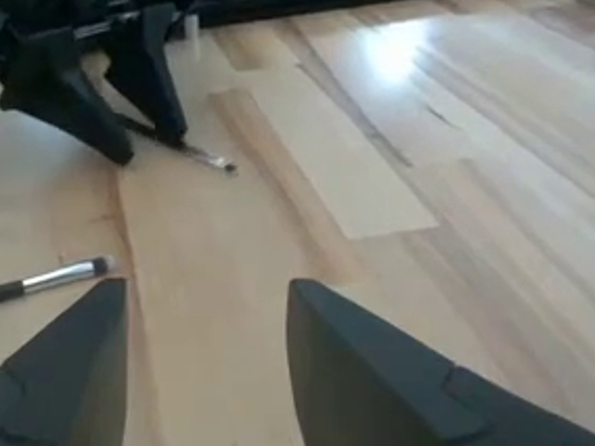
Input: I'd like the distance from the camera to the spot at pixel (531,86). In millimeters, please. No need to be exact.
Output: Close to 437 mm.
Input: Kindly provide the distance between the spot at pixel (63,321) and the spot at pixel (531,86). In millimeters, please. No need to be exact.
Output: Looks like 401 mm.
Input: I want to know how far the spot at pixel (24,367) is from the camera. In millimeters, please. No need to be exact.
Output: 69 mm or so.
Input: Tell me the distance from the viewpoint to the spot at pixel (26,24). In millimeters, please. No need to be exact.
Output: It's 334 mm away.
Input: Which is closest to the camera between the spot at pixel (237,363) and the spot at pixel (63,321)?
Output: the spot at pixel (63,321)
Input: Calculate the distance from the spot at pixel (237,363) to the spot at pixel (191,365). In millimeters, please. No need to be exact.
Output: Straight line: 16 mm.
